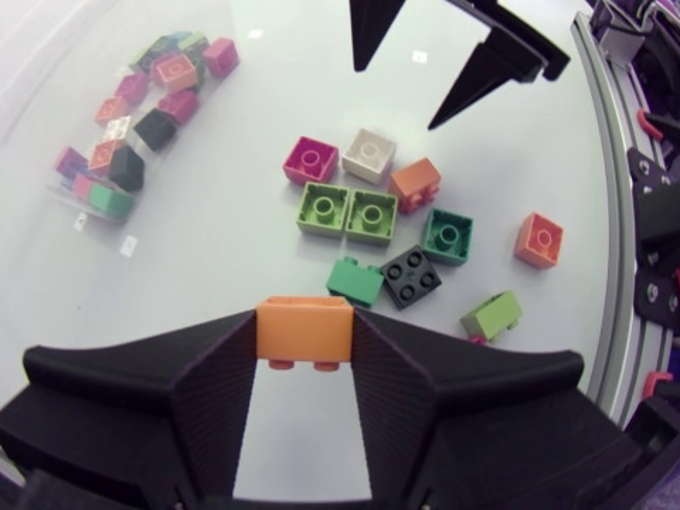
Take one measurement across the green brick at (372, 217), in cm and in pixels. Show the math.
Actual size ≈ 3.2 cm
Edges: (349, 214), (394, 221)
Size in pixels = √((394 − 349)² + (221 − 214)²) = 46 px
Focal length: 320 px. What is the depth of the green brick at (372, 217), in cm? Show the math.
Depth = focal length × actual size / size in pixels = 320 × 3.2 / 46 = 22.3 cm
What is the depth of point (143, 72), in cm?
20.9
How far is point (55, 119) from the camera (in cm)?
15.4
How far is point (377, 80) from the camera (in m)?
0.28
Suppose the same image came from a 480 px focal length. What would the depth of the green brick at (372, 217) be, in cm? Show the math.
Depth = focal length × actual size / size in pixels = 480 × 3.2 / 46 = 33.4 cm
